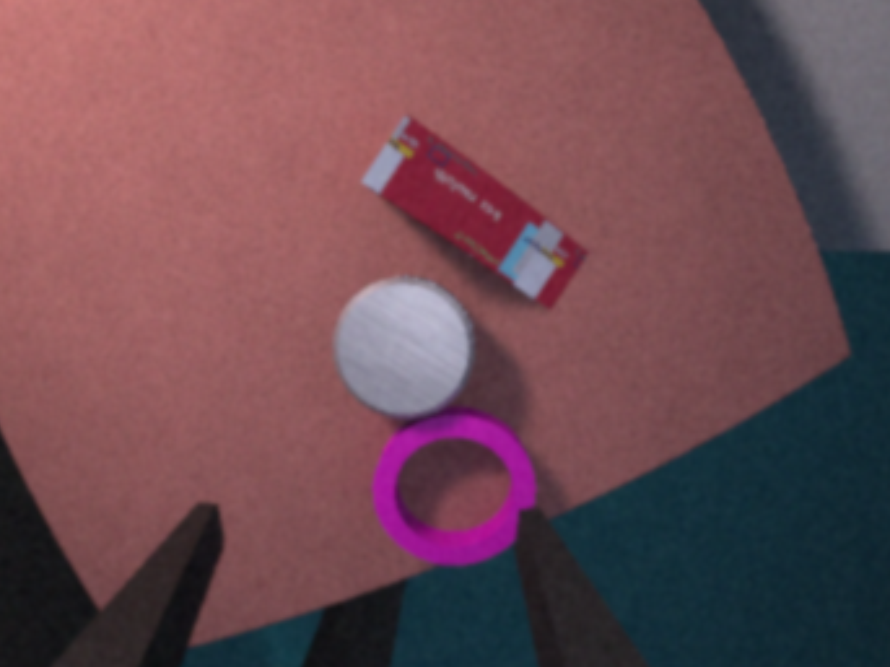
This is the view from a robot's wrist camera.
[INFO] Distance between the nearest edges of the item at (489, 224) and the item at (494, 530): 0.078 m
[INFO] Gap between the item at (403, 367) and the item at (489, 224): 0.026 m
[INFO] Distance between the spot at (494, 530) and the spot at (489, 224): 0.194 m
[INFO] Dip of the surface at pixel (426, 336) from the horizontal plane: 0 degrees
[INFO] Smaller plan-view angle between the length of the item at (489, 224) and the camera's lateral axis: 34 degrees
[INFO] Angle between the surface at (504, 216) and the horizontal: 25 degrees
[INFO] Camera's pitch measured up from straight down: 7 degrees
